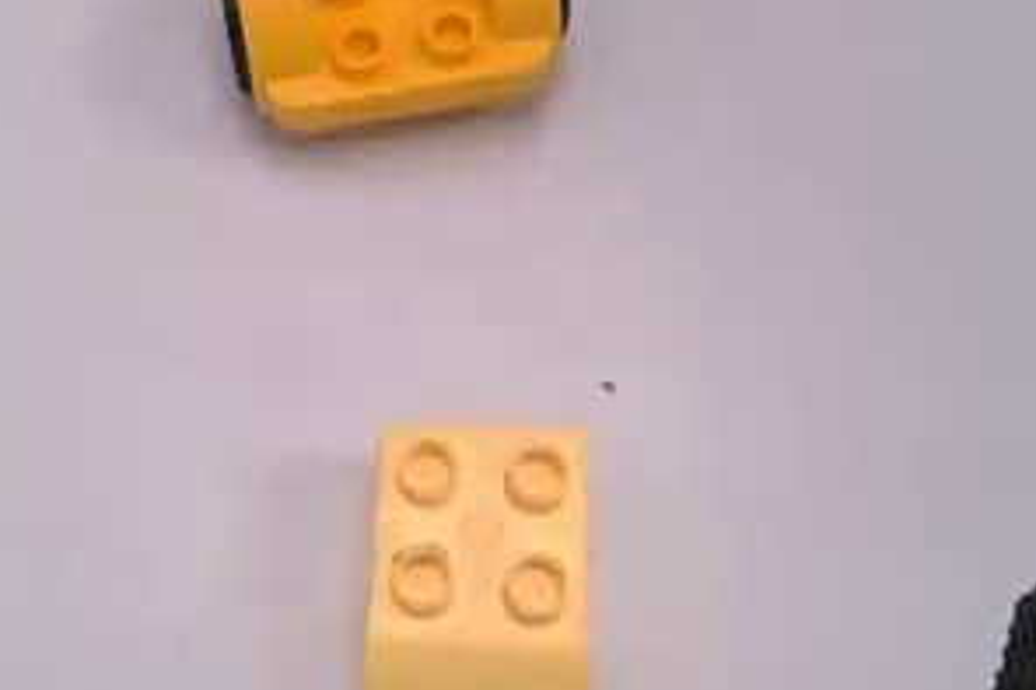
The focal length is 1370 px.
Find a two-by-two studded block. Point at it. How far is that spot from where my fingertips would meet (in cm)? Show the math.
Where the fingertips would meet: at (344, 666), depth ≈ 9.5 cm
Two-by-two studded block: at (477, 663), depth ≈ 19.4 cm
Ahead = object depth − fingertip depth = 19.4 − 9.5 = 9.9 cm
Right of the fingertips ≈ 1.9 cm
Down from the fingertips ≈ 3.6 cm
Straight-line distance = √(ahead² + right² + down²) = √(9.9² + 1.9² + 3.6²) = 10.7 cm
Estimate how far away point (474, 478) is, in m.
0.204
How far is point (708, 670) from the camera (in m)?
0.211
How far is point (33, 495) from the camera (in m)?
0.230
